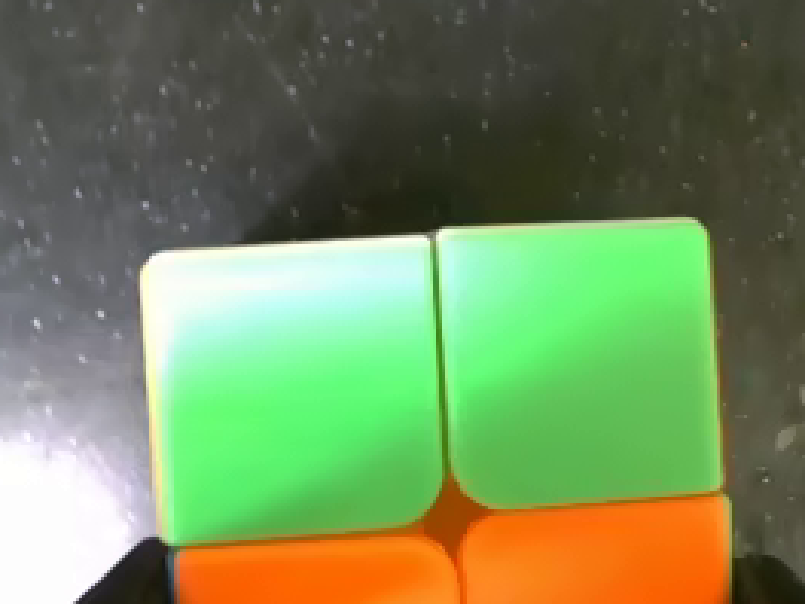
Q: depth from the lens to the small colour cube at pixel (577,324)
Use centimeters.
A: Approximately 8.9 cm.
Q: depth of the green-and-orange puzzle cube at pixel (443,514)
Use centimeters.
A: Approximately 8.8 cm.
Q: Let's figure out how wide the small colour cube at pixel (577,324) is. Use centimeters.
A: roughly 2.5 cm
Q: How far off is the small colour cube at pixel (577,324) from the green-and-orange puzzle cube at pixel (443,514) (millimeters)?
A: Around 20 mm, point to point.
